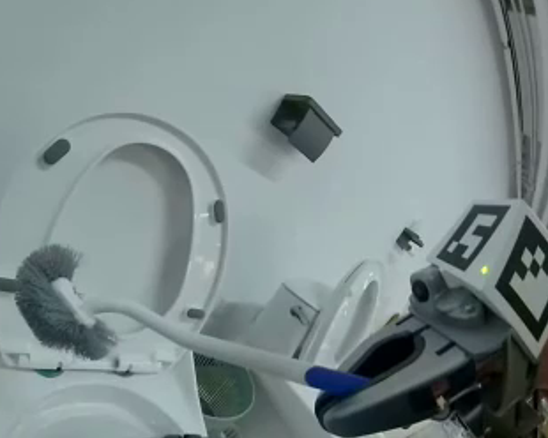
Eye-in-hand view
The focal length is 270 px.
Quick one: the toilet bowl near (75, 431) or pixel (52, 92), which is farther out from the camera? Pixel (52, 92)
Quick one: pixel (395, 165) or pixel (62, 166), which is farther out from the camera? Pixel (395, 165)
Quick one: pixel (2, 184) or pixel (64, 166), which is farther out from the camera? Pixel (2, 184)
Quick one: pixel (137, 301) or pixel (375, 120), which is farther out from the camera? Pixel (375, 120)
